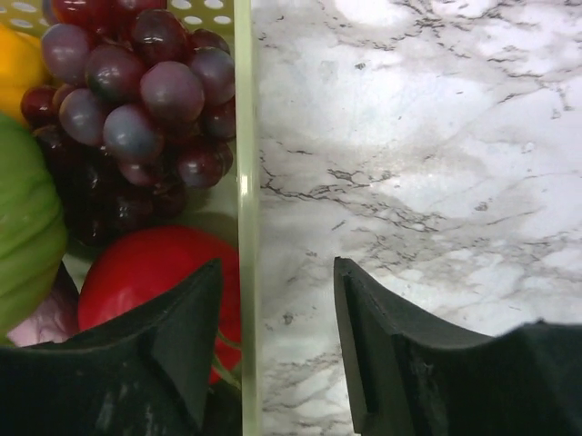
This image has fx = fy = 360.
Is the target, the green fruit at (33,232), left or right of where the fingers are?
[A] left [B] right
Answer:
A
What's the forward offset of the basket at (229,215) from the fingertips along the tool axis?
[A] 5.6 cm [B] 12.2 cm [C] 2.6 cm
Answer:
A
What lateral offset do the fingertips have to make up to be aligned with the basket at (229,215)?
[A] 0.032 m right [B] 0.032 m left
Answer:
B
